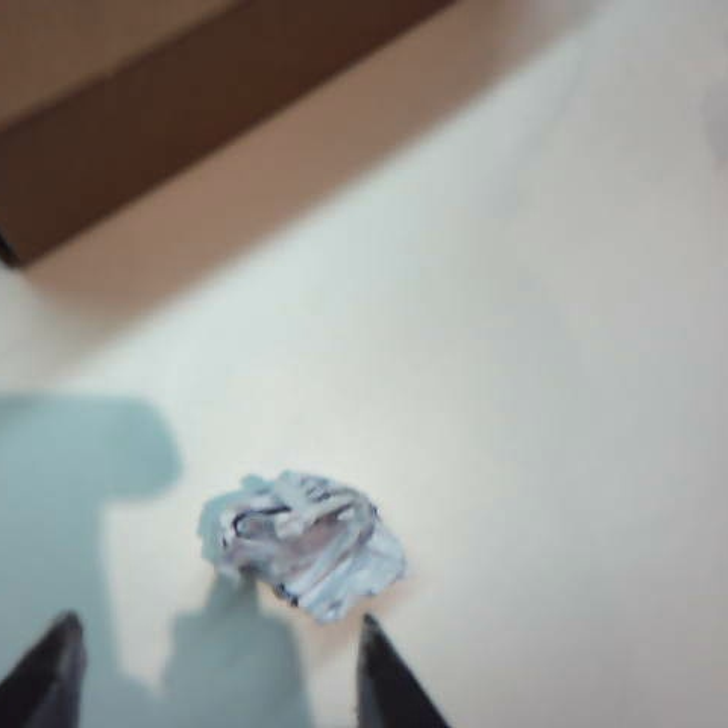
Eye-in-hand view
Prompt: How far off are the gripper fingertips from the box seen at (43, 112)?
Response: Approximately 4.0 inches.

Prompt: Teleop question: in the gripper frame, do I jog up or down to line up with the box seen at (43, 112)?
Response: Up.

